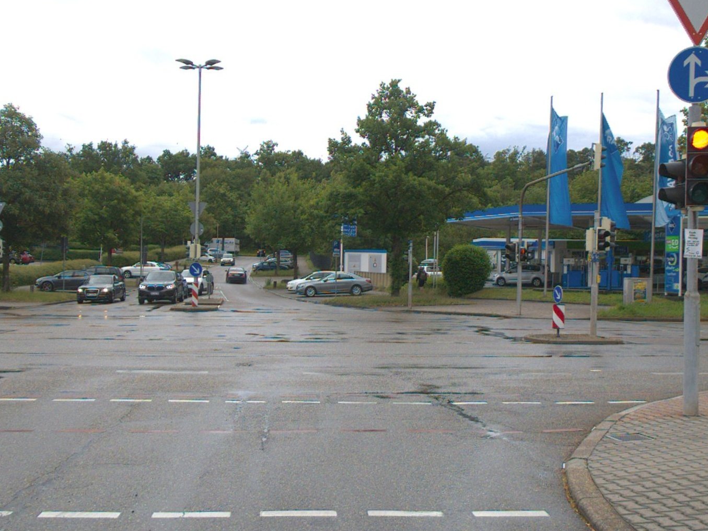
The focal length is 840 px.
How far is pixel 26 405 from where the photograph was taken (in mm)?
9731

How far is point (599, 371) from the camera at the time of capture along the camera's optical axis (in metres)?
14.3

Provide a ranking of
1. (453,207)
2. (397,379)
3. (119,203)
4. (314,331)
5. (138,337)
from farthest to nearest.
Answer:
(119,203)
(453,207)
(314,331)
(138,337)
(397,379)

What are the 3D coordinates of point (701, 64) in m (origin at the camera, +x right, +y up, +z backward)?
(3.78, 2.08, -9.23)

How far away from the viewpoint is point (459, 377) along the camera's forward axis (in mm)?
13416

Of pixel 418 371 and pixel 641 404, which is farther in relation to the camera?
pixel 418 371

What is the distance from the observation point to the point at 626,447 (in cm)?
756

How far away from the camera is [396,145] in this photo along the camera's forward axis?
44964mm

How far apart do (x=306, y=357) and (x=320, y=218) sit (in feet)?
101

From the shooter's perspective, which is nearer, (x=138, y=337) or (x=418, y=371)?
(x=418, y=371)

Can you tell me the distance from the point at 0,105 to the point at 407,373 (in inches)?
1484

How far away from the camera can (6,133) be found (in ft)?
143

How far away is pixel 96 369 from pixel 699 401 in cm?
884

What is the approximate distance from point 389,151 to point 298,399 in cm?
3528

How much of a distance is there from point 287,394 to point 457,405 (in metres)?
2.29

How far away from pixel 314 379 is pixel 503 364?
4083mm

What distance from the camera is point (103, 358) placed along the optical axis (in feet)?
49.6

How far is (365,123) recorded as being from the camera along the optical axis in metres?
44.8

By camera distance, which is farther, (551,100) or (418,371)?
(551,100)

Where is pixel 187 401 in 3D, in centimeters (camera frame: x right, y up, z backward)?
(-204, -160, -1035)

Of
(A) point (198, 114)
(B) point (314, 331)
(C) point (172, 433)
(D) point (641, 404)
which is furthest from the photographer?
(A) point (198, 114)

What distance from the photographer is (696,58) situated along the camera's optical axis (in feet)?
30.3

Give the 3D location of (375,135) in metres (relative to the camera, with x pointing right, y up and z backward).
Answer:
(1.17, 6.72, -45.63)
